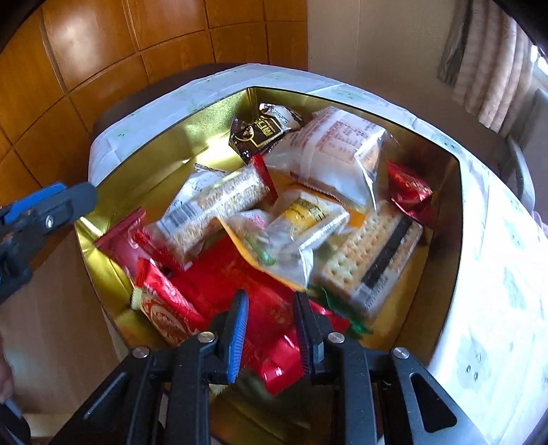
camera-nearest of pixel (278, 270) and pixel (172, 186):
pixel (278, 270)
pixel (263, 152) depth from viewpoint:
8.2 inches
pixel (278, 270) to pixel (250, 319) dist:
1.4 inches
pixel (289, 100) z distance from camera:
9.7 inches
depth diff pixel (250, 319) - pixel (422, 358):
2.0 inches
pixel (133, 293) depth from viewpoint:
4.7 inches
measured distance pixel (263, 152) to pixel (422, 358):
8.2 inches
